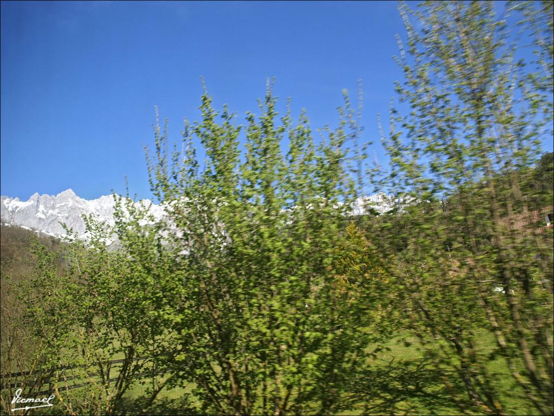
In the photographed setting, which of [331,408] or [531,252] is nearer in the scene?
[531,252]

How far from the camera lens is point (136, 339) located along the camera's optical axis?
941cm

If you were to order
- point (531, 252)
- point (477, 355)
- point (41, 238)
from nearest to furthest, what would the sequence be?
point (531, 252) < point (477, 355) < point (41, 238)

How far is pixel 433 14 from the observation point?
5.70 m

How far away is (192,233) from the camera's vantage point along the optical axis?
7.38m

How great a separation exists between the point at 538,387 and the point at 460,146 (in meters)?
3.34

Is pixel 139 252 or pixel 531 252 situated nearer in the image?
pixel 531 252

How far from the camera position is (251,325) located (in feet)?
19.0

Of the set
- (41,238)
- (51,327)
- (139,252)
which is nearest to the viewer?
(139,252)

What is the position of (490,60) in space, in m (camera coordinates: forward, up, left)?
(5.08, 2.20, -3.19)

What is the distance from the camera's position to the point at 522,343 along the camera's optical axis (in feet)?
14.5

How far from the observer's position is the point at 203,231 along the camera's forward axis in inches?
289

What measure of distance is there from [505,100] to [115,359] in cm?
1248

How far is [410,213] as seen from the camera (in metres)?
5.43

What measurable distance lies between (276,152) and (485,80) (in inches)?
146

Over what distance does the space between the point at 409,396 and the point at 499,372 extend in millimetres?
6367

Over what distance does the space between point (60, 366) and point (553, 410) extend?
12290mm

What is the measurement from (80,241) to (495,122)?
12798 millimetres

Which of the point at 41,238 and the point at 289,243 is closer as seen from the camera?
the point at 289,243

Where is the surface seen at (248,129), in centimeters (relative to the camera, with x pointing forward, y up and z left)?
(730, 167, 61)

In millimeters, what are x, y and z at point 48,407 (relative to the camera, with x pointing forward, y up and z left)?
(12219, -7121, 8186)

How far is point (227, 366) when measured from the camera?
270 inches

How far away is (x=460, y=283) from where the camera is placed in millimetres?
5125
